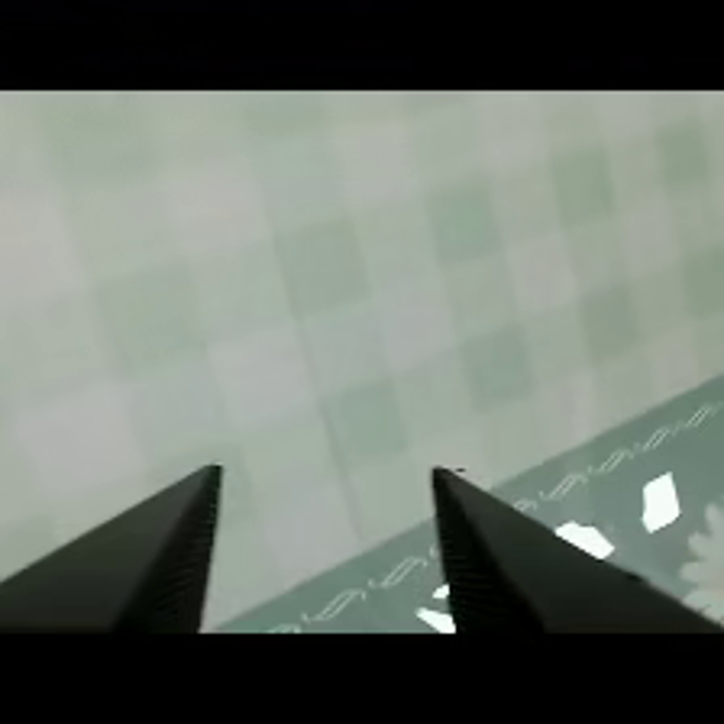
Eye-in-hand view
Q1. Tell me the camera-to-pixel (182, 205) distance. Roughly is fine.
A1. 13 inches

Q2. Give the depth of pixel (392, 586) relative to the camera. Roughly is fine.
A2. 15 inches

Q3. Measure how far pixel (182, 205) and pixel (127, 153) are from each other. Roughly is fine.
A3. 1 inch

